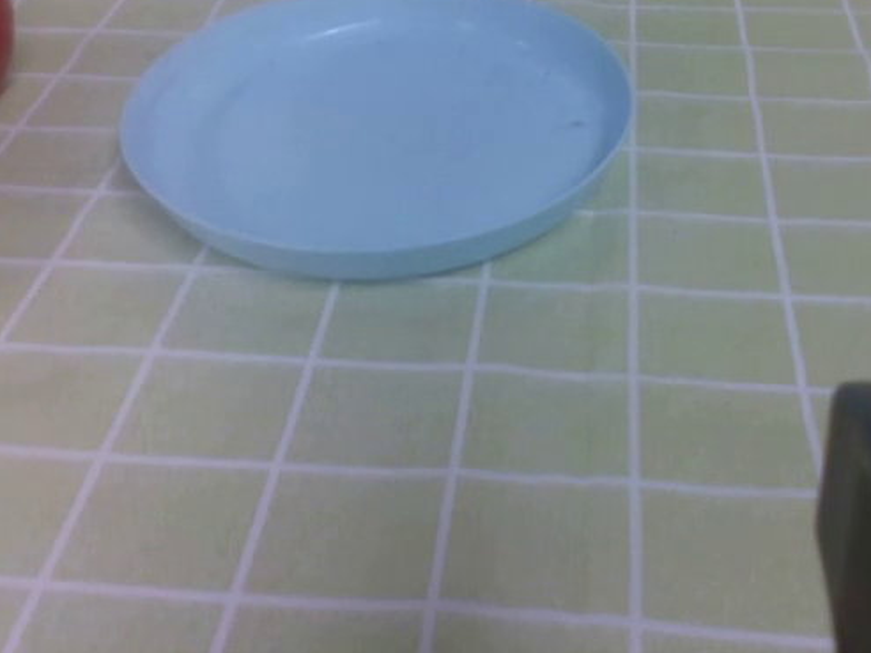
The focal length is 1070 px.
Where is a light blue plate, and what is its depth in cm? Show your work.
Pixel: (356, 131)
Edge pixels: (123, 131), (625, 131)
Apparent size = 625 − 123 = 502 px
Physical size ≈ 18.8 cm
Depth = focal length × physical size / apparent size = 1070 × 18.8 / 502 = 40.1 cm
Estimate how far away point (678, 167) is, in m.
0.411
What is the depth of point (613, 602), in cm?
26.6
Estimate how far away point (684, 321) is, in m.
0.345
